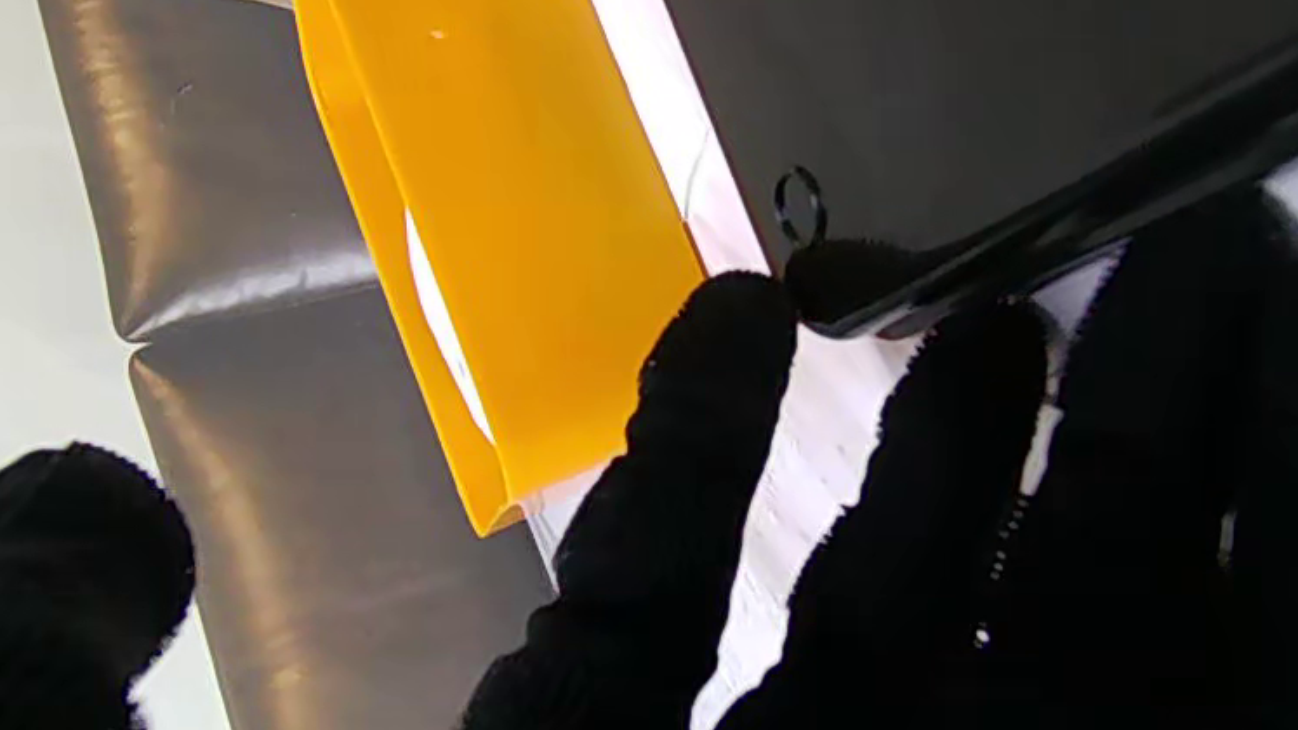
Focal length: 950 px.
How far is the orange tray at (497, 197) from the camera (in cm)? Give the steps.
Physical span: about 5.9 cm
Edge pixels: (398, 188), (627, 92)
Span in pixels = sqrt((627 - 398)^2 + (188 - 92)^2) = 248 px
Distance from the camera = focal length * physical span / span in pixels = 950 * 5.9 / 248 = 22.6 cm
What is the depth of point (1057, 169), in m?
0.119
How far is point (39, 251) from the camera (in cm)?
55.2
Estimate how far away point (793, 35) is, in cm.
16.5
